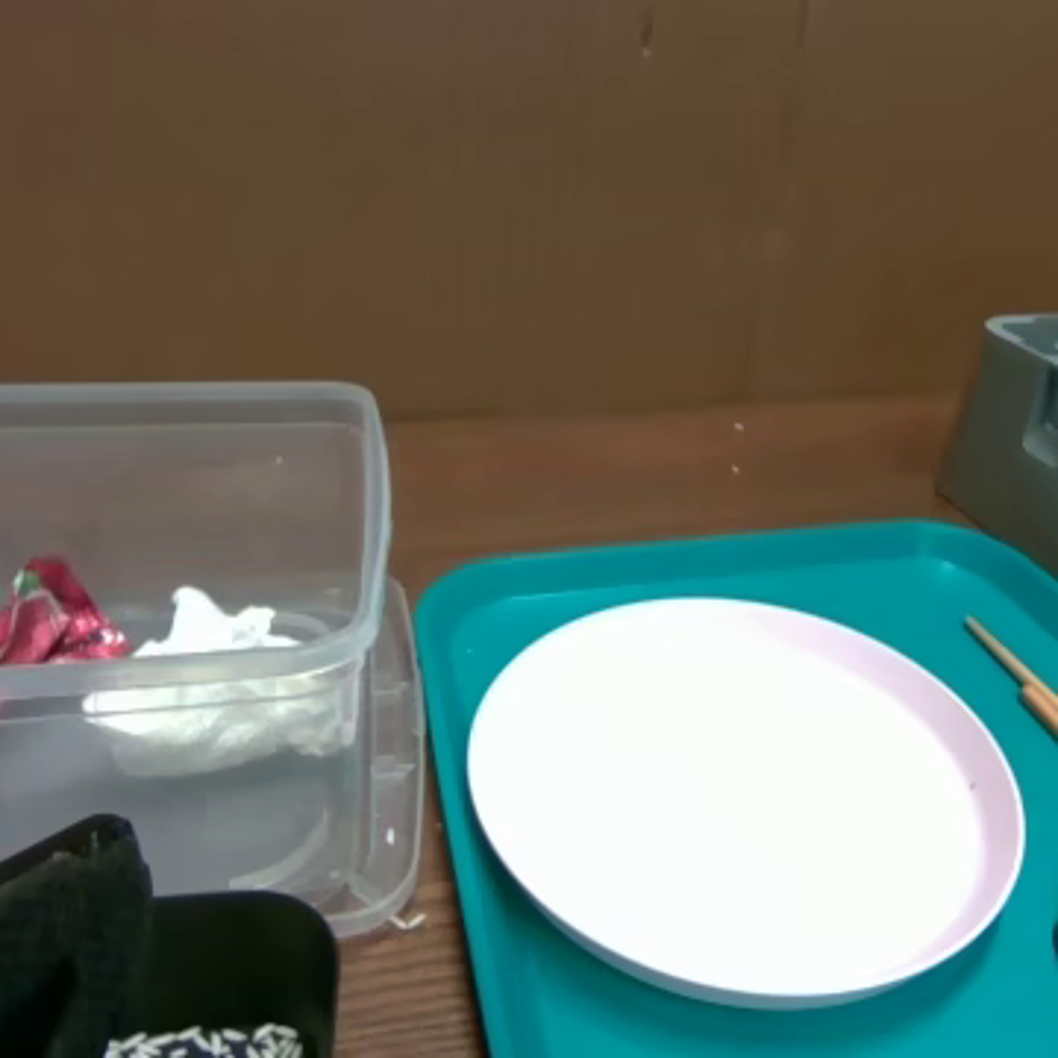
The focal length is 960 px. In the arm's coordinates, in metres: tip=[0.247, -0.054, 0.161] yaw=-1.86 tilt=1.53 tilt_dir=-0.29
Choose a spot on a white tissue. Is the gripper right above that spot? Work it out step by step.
White tissue: at (236, 721)
Where the gripper would land: below the picture
Offset right in the picture ≈ -0.087 m
Offset up in the picture ≈ 0.119 m
Picture right, in the arm's axes = (cos(yaw), sin(yaw)) = (cos(-1.86), sin(-1.86)) = (-0.285, -0.958)
Picture up, in the arm's axes = (-sin(yaw), cos(yaw)) = (0.958, -0.285)
Move = offset right × picture right + offset up × picture up = -0.087 × (-0.285, -0.958) + 0.119 × (0.958, -0.285) = (0.139, 0.049) m
New position = tip + move = (0.247, -0.054) + (0.139, 0.049) = (0.386, -0.005) m
Length of the move = √(0.139² + 0.049²) = 0.147 m
Lined up (within 0.02 m)? 0.147 ≥ 0.02, so no
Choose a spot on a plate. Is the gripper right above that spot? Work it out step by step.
Plate: at (745, 797)
Where the gripper would land: below the picture
Offset right in the picture ≈ 0.060 m
Offset up in the picture ≈ 0.181 m
Picture right, in the arm's axes = (cos(yaw), sin(yaw)) = (cos(-1.86), sin(-1.86)) = (-0.285, -0.958)
Picture up, in the arm's axes = (-sin(yaw), cos(yaw)) = (0.958, -0.285)
Move = offset right × picture right + offset up × picture up = 0.060 × (-0.285, -0.958) + 0.181 × (0.958, -0.285) = (0.156, -0.109) m
New position = tip + move = (0.247, -0.054) + (0.156, -0.109) = (0.403, -0.163) m
Length of the move = √(0.156² + (-0.109)²) = 0.190 m
Lined up (within 0.02 m)? 0.190 ≥ 0.02, so no
